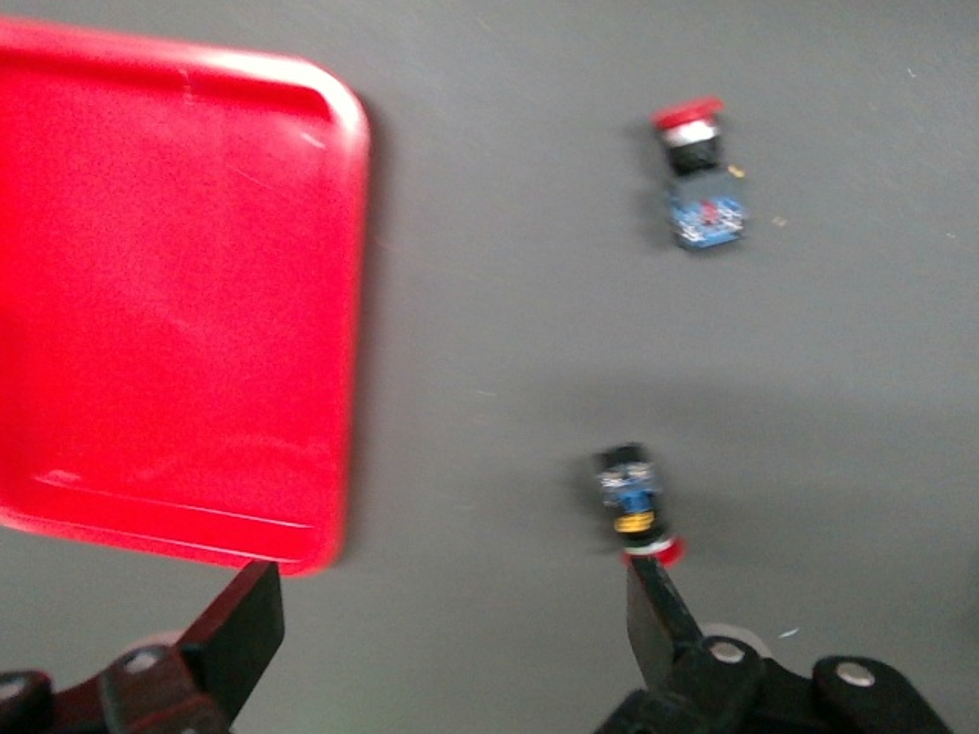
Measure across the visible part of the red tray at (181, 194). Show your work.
Physical size ≈ 33.8 cm
Edges: (153, 551), (187, 45)
Apparent size = sqrt((187 - 153)^2 + (551 - 45)^2) = 507 px
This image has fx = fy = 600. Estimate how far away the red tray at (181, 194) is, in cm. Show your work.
Distance = focal length * physical size / apparent size = 600 * 33.8 / 507 = 40.0 cm
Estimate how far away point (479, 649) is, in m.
0.446
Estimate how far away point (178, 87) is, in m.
0.359
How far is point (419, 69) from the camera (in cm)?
35.0
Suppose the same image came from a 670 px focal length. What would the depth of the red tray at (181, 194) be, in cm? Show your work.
Distance = focal length * physical size / apparent size = 670 * 33.8 / 507 = 44.7 cm
